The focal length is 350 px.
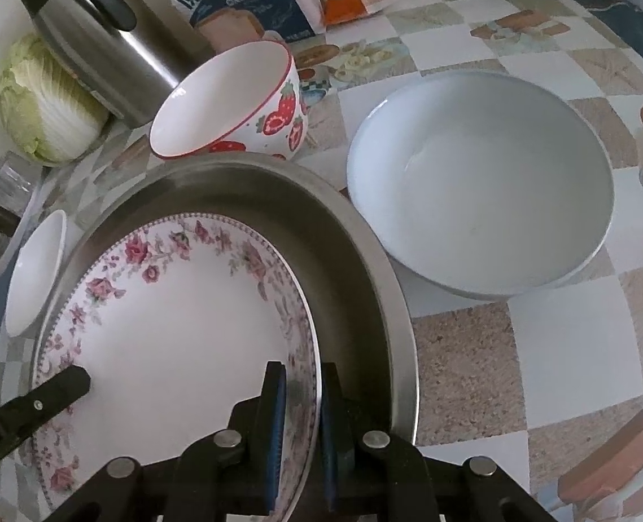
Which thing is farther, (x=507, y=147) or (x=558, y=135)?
(x=507, y=147)

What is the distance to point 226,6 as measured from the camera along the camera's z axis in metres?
0.269

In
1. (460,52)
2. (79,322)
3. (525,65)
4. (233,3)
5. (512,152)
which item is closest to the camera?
(512,152)

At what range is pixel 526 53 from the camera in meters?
0.205

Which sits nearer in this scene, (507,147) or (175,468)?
(175,468)

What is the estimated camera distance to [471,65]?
218 millimetres

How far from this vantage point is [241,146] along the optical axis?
18.7 cm

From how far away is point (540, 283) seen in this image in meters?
0.101

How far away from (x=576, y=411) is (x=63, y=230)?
0.346 m

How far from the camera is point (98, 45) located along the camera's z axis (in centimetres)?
27.0

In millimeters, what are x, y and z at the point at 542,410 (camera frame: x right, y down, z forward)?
(100, 64, 121)

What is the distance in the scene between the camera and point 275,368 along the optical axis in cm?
11.1

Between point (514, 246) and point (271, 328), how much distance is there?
4.37 inches

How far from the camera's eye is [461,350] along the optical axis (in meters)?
0.148

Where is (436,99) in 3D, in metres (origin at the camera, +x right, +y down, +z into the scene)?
(0.059, -0.081, 0.154)

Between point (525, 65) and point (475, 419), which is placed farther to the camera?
point (525, 65)

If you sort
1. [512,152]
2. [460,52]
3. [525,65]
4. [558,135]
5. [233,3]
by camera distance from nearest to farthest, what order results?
[558,135] < [512,152] < [525,65] < [460,52] < [233,3]

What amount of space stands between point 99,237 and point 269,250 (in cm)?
13.1

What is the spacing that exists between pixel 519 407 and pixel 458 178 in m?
0.110

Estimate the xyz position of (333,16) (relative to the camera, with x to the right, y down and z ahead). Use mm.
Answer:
(18, -252, 291)

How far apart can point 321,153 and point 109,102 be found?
1.005 feet

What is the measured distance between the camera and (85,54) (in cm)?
27.2

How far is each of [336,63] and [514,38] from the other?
0.162m
